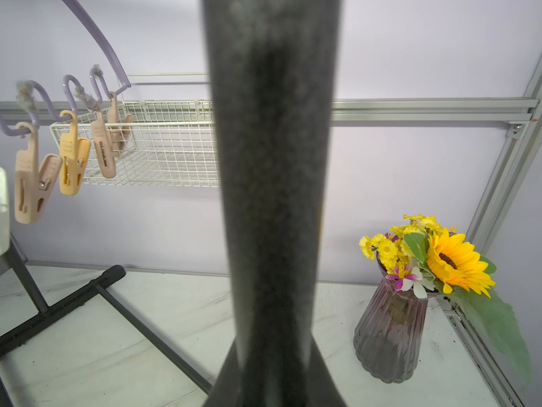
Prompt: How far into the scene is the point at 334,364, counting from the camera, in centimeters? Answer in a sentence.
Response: Seen from the camera, the point at 334,364 lies at a depth of 42.3 centimetres.

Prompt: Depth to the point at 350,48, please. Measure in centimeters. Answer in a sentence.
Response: The point at 350,48 appears at a camera distance of 36.9 centimetres.

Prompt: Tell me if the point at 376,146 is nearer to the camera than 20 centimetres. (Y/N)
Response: N.

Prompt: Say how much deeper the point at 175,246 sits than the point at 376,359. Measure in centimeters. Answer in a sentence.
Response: Along the depth axis, the point at 175,246 lies beyond the point at 376,359 by 21.6 centimetres.

